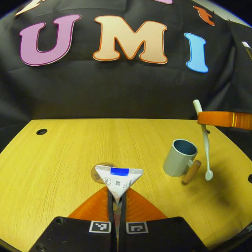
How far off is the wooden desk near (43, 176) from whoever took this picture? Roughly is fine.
The depth is 27 cm.

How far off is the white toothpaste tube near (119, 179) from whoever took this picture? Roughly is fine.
The depth is 12 cm.

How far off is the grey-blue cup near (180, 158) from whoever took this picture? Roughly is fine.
The depth is 29 cm.

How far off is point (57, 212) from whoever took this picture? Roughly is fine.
The depth is 18 cm.

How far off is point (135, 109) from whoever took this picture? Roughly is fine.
The depth is 65 cm.

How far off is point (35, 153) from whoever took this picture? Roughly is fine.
The depth is 34 cm.

